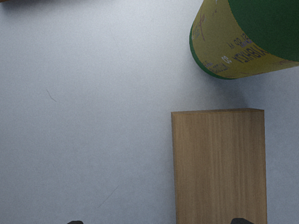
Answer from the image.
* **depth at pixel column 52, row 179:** 19.1 centimetres
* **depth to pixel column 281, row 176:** 18.6 centimetres
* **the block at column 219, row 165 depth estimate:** 15.9 centimetres
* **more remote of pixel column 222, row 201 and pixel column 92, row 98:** pixel column 92, row 98
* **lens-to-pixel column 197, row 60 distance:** 17.5 centimetres
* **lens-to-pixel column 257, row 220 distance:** 16.1 centimetres
